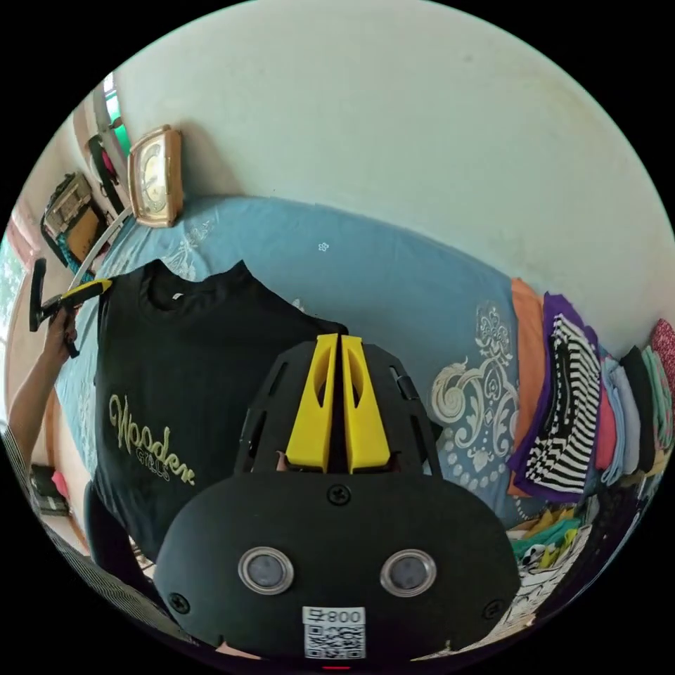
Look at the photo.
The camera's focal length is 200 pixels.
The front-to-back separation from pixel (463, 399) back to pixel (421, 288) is 7 cm.
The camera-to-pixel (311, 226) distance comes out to 42 cm.
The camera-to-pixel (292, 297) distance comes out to 36 cm.
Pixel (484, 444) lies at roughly 27 cm from the camera.
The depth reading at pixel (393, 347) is 33 cm.
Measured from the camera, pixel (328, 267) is 38 cm away.
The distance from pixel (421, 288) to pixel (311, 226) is 29 cm.
